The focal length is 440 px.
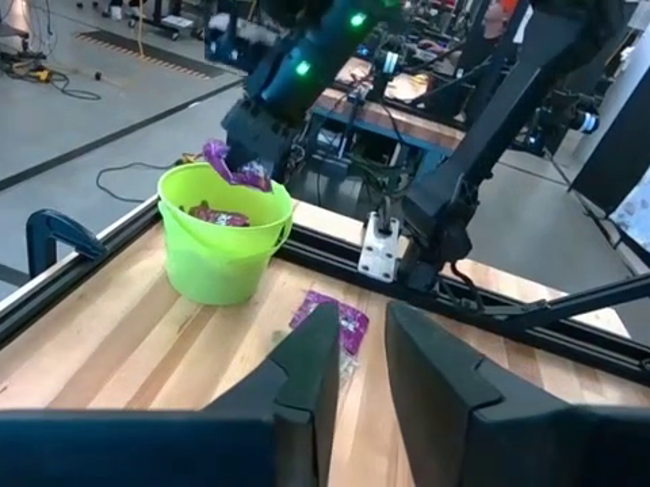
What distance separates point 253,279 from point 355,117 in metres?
1.19

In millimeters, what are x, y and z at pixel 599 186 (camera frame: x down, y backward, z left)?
(-515, -3894, -2459)

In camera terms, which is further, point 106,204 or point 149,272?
point 106,204

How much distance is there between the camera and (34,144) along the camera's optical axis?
8.250 ft

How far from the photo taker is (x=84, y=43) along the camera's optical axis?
4385 mm

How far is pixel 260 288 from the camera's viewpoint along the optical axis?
0.54 meters

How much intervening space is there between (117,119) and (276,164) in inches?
125.54

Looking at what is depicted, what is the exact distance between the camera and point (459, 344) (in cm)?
8.1

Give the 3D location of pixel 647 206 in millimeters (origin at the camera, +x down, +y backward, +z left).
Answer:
(-292, -3409, -2543)

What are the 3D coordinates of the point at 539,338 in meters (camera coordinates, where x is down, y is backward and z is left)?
(0.128, -0.583, -0.288)

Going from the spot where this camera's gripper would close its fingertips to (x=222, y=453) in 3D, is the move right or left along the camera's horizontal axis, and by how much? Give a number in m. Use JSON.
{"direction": "left", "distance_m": 0.019}

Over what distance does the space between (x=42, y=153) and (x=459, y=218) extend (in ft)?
8.66

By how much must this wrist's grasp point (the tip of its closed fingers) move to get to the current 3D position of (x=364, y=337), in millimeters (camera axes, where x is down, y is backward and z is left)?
(92, -410, -37)

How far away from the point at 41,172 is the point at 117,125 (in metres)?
0.88

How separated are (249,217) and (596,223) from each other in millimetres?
4163

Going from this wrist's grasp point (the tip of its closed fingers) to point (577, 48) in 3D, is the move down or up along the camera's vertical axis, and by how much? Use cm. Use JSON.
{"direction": "up", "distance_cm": 22.3}

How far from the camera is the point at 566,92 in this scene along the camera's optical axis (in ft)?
4.66

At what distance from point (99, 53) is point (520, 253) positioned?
4.23 meters

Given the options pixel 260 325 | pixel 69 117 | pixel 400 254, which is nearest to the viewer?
pixel 260 325

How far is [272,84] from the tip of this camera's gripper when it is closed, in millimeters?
323

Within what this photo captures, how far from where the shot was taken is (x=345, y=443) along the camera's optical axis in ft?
1.29

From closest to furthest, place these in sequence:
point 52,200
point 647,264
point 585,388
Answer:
point 585,388 → point 52,200 → point 647,264

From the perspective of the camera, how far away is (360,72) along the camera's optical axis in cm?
173.9

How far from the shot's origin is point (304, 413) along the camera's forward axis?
56mm

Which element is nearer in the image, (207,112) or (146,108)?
(146,108)

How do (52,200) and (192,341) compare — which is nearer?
(192,341)

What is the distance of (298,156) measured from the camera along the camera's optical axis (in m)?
2.63
